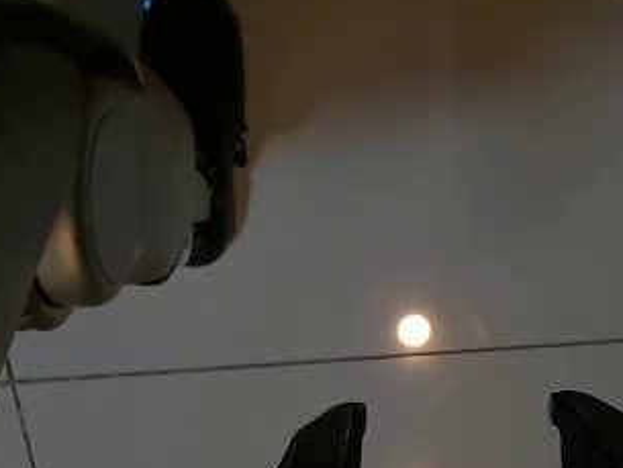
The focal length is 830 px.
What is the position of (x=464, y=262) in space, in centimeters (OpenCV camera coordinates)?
(11.3, 2.1, 60.5)

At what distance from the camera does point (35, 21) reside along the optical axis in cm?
22.9

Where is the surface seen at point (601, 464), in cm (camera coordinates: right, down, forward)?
(3.1, 2.5, 8.5)

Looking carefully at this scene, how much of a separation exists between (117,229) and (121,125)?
0.098 ft

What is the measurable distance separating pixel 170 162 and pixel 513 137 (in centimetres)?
32.4

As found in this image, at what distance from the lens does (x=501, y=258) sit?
1.979ft

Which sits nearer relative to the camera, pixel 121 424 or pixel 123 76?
pixel 123 76

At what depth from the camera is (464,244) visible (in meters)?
0.600

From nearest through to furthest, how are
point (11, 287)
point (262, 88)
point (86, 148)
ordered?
point (11, 287) < point (86, 148) < point (262, 88)

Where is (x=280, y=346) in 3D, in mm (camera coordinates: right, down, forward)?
(-23, 85, 628)

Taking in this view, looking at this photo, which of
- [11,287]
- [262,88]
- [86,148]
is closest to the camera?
[11,287]

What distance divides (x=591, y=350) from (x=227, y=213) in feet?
0.975

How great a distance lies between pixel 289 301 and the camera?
0.617 metres

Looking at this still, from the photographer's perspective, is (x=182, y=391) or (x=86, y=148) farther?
(x=182, y=391)

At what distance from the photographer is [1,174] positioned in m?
0.166

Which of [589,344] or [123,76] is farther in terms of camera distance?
[589,344]

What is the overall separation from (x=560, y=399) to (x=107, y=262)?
15.9 cm

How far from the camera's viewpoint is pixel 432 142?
57.4cm

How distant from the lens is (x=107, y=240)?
9.38 inches

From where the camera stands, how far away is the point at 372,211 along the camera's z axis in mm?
592

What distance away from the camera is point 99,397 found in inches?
25.31

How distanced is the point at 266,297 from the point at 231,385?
7.9 cm

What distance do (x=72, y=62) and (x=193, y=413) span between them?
1.484 feet
